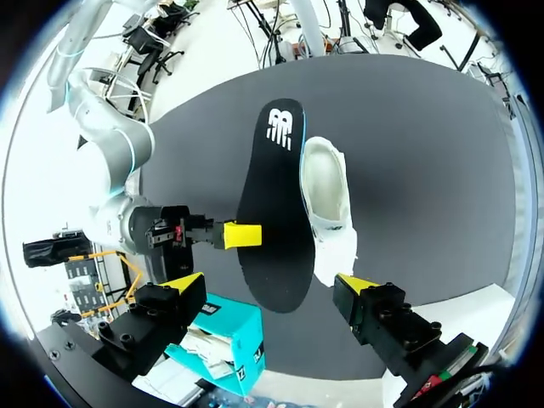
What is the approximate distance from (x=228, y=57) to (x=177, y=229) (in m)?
2.07

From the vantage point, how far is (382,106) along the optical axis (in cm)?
31.6

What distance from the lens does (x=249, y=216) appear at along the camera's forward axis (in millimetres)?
199

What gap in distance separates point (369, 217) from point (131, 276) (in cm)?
332.4

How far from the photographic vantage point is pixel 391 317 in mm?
46

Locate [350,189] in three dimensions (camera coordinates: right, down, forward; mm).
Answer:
(172, -40, 359)

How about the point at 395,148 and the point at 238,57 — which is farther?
the point at 238,57

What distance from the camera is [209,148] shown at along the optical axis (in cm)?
49.7

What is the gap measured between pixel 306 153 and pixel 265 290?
228 mm

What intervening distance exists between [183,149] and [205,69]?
1760 millimetres

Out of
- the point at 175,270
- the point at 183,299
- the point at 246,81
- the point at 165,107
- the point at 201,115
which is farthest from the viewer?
the point at 165,107

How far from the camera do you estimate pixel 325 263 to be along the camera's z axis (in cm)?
32.3

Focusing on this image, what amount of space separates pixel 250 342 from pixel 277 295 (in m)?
0.32

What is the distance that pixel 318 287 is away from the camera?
38.8 cm

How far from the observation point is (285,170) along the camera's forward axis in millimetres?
188

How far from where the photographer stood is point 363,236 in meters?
0.35

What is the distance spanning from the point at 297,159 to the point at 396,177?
11.00 inches

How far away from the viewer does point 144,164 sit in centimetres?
64.9

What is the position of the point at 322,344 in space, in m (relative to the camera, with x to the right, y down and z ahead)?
(0.145, 0.378, 0.378)

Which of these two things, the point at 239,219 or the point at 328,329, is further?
the point at 328,329

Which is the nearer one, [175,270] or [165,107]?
[175,270]

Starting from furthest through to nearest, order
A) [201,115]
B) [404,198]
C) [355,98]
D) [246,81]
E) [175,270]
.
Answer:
[201,115], [246,81], [355,98], [404,198], [175,270]

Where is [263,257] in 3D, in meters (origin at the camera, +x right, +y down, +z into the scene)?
(-0.007, 0.053, 0.192)
